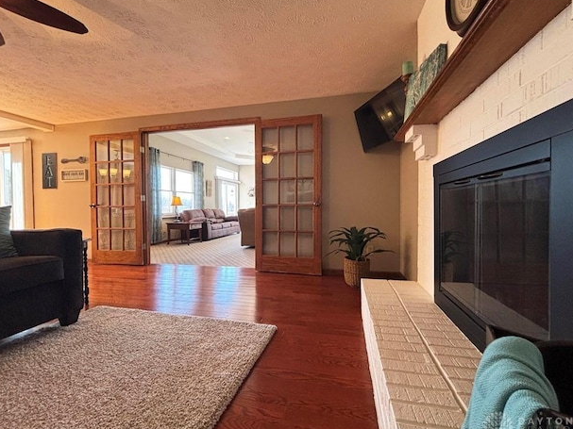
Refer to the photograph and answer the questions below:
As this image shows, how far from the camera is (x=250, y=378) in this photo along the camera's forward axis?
127cm

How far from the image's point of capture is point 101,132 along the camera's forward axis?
4.12m

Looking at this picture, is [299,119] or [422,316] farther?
[299,119]

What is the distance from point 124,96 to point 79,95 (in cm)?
52

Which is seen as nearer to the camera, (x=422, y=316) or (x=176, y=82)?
(x=422, y=316)

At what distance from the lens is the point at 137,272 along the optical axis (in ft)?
11.4

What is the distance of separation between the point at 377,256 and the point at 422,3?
2.44 metres

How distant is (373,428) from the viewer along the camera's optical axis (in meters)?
0.97

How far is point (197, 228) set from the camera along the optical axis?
20.9ft

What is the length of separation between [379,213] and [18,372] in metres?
3.17

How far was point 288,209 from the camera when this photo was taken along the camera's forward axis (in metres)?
3.43

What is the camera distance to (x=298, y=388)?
1.19 meters

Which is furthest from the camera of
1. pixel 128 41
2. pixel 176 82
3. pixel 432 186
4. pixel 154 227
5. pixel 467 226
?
pixel 154 227

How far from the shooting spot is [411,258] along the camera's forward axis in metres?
2.59

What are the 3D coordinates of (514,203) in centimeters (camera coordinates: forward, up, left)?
(88, 4, -80)

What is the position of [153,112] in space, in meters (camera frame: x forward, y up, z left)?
(3.76, 1.47, 1.91)

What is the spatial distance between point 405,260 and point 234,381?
7.52 ft

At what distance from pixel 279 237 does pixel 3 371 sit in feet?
8.32

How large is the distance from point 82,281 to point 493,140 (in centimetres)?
258

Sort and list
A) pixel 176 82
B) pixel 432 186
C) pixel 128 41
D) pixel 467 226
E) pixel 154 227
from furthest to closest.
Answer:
pixel 154 227, pixel 176 82, pixel 128 41, pixel 432 186, pixel 467 226

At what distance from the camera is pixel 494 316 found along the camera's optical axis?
0.98 m

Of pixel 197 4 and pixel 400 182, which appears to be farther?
pixel 400 182

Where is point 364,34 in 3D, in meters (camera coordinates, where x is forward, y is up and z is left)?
(2.04, 1.44, -0.63)
